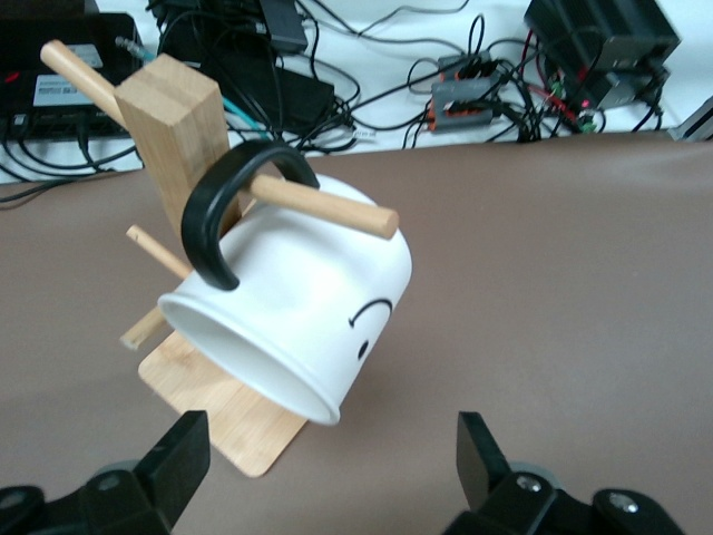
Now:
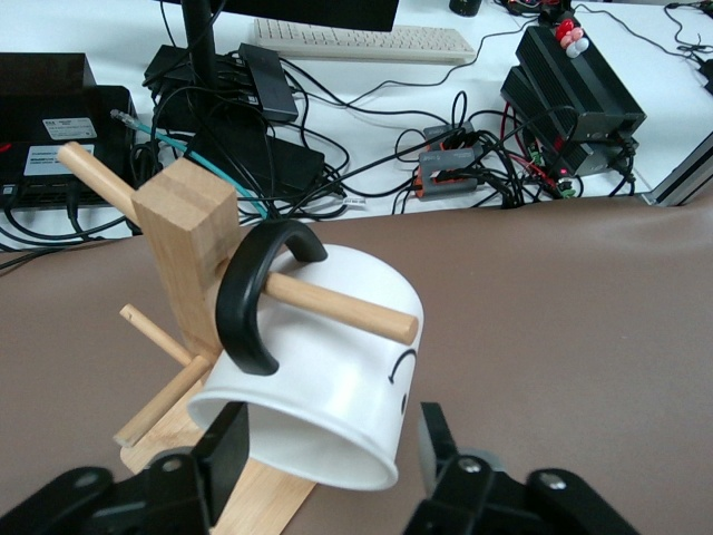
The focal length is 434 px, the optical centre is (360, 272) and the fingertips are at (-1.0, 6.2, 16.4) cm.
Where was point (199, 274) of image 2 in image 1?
[188, 175]
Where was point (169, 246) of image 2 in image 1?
[155, 145]
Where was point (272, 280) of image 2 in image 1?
[257, 180]
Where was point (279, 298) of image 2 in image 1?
[264, 198]
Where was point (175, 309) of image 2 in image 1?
[171, 217]
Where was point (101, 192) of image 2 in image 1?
[88, 93]
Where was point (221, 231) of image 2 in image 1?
[206, 131]
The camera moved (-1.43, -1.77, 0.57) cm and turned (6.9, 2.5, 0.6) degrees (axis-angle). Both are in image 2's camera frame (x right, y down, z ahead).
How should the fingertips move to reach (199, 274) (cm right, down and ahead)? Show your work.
In image 1: (188, 175)
Lens distortion: small
Corrected for the turn = (188, 175) rotated by (-6.9, -2.5, -0.6) degrees = (169, 229)
Shift in y = 229 - 274 = -45 px
Pixels from centre = 229 - 272 = -43 px
Depth = (focal length * move down - pixels from centre * move ahead) / shift = (434 * (-1.77) - (-43) * 0.57) / (-45) = (-768.18 - (-24.51)) / (-45) = -743.67 / (-45) = 16.5 cm
Right of the camera = (x - centre x) * depth / focal length = (199 - 360) * 16.5 / 434 = -6.1 cm
Down from the camera = (y - centre y) * depth / focal length = (274 - 272) * 16.5 / 434 = 0.1 cm
From the fingertips = (right, down, depth) - fingertips = (-6.1, 0.1, 16.5) - (-1.0, 6.2, 16.4) = (-5.1, -6.1, 0.1) cm
Would closing now pinch that exact spot? no
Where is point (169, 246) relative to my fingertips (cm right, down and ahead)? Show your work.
In image 1: (155, 145)
Lens distortion: small
Corrected for the turn = (155, 145) rotated by (-6.9, -2.5, -0.6) degrees = (136, 200)
Shift in y = 200 - 246 = -46 px
Pixels from centre = 200 - 272 = -72 px
Depth = (focal length * move down - pixels from centre * move ahead) / shift = (434 * (-1.77) - (-72) * 0.57) / (-46) = (-768.18 - (-41.04)) / (-46) = -727.14 / (-46) = 15.8 cm
Right of the camera = (x - centre x) * depth / focal length = (169 - 360) * 15.8 / 434 = -7.0 cm
Down from the camera = (y - centre y) * depth / focal length = (246 - 272) * 15.8 / 434 = -0.9 cm
From the fingertips = (right, down, depth) - fingertips = (-7.0, -0.9, 15.8) - (-1.0, 6.2, 16.4) = (-6.0, -7.1, -0.6) cm
Would closing now pinch that exact spot? no
